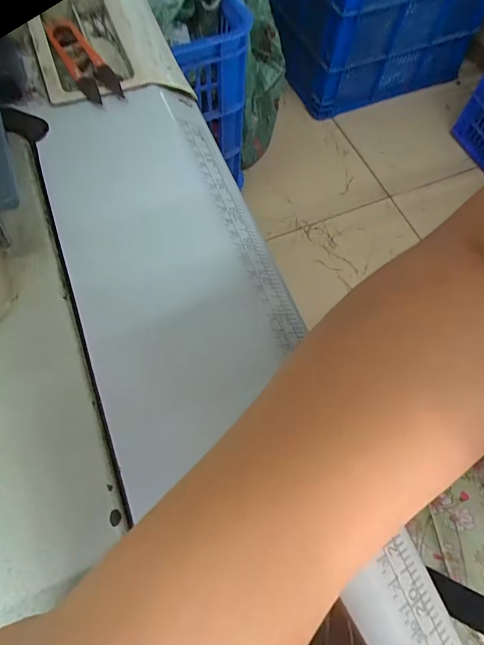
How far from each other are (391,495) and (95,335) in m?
0.161

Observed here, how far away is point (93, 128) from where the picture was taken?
286mm

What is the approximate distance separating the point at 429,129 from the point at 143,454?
133.2 cm

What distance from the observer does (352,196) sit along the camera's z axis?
44.56 inches

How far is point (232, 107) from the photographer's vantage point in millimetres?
650

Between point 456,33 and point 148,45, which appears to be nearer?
point 148,45

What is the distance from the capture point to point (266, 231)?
112.7 centimetres

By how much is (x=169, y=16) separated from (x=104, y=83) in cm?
36.1

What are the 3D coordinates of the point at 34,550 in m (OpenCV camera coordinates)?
(-0.090, 0.099, 0.187)

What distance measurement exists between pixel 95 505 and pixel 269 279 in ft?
0.507

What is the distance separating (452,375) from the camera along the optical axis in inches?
6.30

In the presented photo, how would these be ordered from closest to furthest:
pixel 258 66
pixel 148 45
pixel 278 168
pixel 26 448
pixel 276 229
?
pixel 26 448 → pixel 148 45 → pixel 258 66 → pixel 276 229 → pixel 278 168

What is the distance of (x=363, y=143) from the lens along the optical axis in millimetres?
1173

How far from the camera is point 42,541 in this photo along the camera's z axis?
0.618 feet

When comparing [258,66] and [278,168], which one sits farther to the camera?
[278,168]

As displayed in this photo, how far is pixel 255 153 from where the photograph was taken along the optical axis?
33.89 inches

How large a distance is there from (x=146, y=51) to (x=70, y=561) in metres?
0.336

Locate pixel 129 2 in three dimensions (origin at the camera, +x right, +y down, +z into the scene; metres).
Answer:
(-0.090, -0.256, 0.343)

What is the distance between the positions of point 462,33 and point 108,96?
1.381 metres

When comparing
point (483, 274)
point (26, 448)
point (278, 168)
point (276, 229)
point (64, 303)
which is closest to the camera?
point (483, 274)

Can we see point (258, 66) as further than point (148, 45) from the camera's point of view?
Yes

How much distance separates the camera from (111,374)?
0.723ft

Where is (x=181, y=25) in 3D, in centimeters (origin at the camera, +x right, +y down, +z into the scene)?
(-8.5, -41.4, 59.6)
